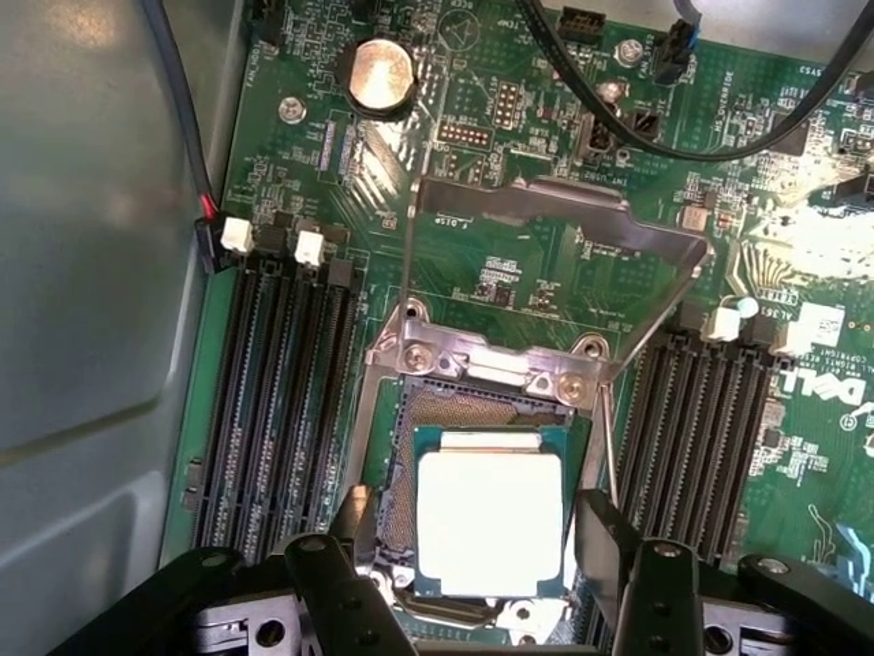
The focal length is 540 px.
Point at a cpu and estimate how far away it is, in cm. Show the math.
Location: (489, 520)
Opposite edges: (494, 429), (494, 597)
Size in pixels = 597 - 429 = 168 px
Real size: about 5.1 cm
Distance = focal length * real size / size in pixels = 540 * 5.1 / 168 = 16.4 cm
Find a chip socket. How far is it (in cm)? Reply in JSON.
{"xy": [403, 466], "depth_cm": 16.0}
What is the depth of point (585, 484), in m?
0.162
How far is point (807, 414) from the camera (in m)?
0.162
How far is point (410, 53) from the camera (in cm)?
15.4
